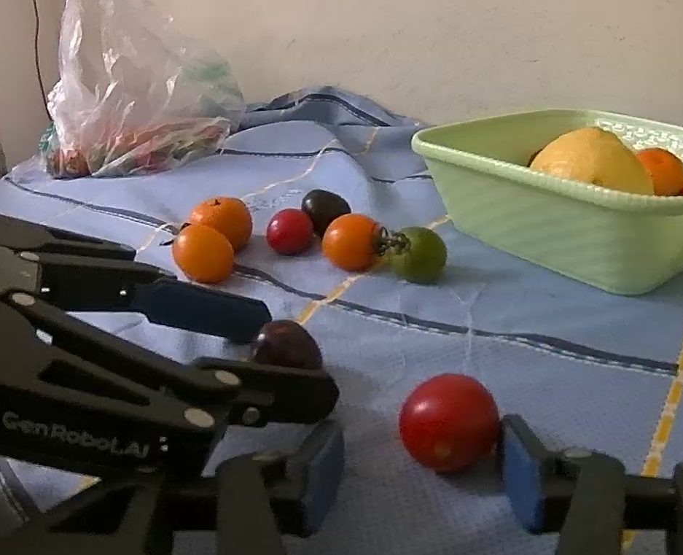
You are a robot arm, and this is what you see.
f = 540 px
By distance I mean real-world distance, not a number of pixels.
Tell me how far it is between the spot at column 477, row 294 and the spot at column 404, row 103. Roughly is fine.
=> 32 centimeters
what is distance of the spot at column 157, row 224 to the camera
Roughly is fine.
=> 37 centimeters
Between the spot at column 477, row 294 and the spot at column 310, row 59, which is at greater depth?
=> the spot at column 310, row 59
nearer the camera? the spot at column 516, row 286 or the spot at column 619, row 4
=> the spot at column 516, row 286
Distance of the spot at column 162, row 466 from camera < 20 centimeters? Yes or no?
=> yes
